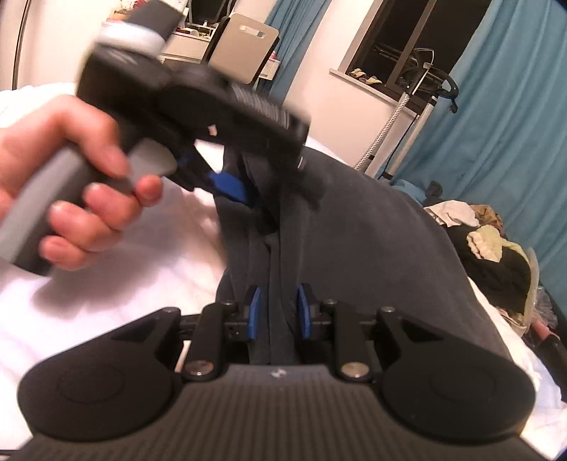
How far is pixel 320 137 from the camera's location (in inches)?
64.39

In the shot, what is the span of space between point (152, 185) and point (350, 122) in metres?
1.576

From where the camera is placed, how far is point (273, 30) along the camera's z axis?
100.7 centimetres

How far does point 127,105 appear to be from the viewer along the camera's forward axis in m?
0.113

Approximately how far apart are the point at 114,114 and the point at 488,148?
4.781 ft

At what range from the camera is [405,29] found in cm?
116.4

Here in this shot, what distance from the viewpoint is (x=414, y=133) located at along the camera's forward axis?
970mm

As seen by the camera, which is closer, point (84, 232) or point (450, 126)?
point (84, 232)

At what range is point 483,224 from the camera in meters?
0.914

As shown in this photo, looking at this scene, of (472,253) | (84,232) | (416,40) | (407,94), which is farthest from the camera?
(416,40)

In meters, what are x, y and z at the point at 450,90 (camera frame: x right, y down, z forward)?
(0.742, -0.612, 0.848)

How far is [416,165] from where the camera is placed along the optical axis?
124.3 centimetres

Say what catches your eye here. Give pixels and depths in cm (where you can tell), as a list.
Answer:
- cluttered desk [184,37]: 101.9 cm
- dark garment [354,255]
- white bed [149,269]
- chair [244,53]: 103.2 cm

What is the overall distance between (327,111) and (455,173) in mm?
884

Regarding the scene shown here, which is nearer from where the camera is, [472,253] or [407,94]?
[472,253]

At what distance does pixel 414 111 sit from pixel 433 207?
1.728 ft

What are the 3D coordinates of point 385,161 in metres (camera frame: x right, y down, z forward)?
(0.505, -0.332, 1.160)

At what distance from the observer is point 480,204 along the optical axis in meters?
1.069
